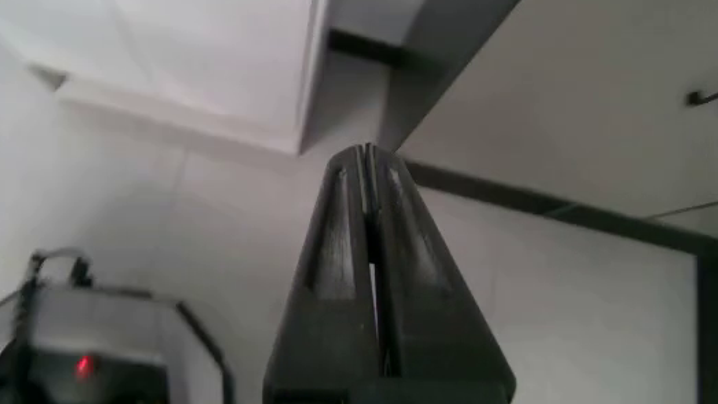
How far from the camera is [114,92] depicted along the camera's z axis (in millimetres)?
958

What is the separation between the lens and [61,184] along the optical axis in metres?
0.926

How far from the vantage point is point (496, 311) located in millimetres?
1072

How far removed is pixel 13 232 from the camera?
902 millimetres

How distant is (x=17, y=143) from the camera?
0.923 meters

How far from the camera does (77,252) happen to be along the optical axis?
36.61 inches

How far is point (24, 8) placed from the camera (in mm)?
676

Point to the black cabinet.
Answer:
[596, 76]

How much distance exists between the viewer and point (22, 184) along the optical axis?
91.1 centimetres
